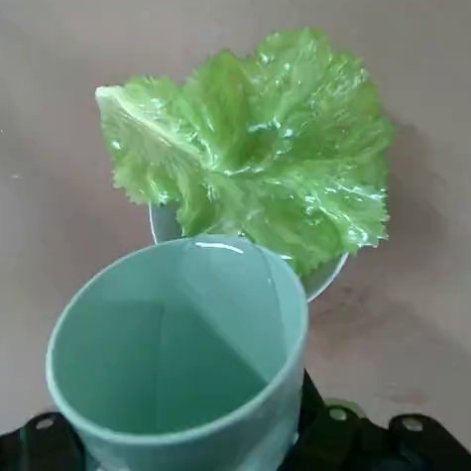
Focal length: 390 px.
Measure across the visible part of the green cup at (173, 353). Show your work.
Real size ≈ 6.9 cm
Opposite edges: (47, 353), (303, 353)
Size in the image = 303 − 47 = 256 px
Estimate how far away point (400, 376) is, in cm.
22.0
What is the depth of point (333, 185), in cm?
16.8
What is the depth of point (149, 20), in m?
0.273
